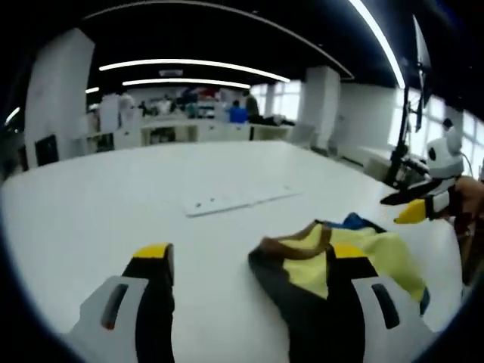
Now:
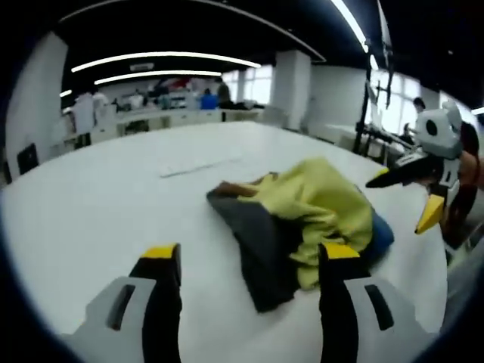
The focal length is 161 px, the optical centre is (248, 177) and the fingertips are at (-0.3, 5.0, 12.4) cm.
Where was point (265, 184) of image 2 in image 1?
[312, 240]
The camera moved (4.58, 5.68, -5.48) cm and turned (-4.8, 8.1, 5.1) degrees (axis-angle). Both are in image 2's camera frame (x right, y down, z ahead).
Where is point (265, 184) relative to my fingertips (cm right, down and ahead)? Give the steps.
Same point in image 1: (312, 240)
Lens distortion: too large to triangulate
Estimated depth ~ 29.3 cm
Right of the camera = (x - centre x) * depth / focal length = (265 - 248) * 29.3 / 161 = 3.1 cm
Down from the camera = (y - centre y) * depth / focal length = (184 - 177) * 29.3 / 161 = 1.3 cm
Offset = (right, down, depth) - fingertips = (3.1, 1.3, 29.3) - (-0.3, 5.0, 12.4) = (3.4, -3.7, 16.9) cm
Would the fingertips close on that exact spot? no
